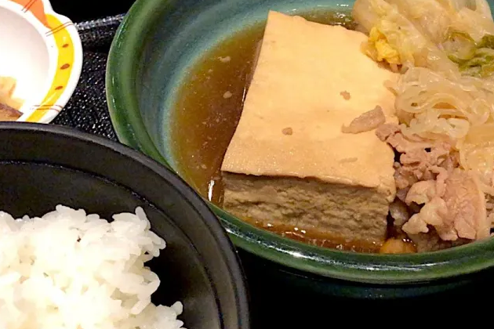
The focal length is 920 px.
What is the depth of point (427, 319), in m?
0.327
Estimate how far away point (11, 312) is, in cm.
24.3
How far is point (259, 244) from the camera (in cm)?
28.9
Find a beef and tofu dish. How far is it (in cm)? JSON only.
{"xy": [373, 124], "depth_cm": 34.6}
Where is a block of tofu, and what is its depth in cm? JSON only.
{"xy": [310, 135], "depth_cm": 34.0}
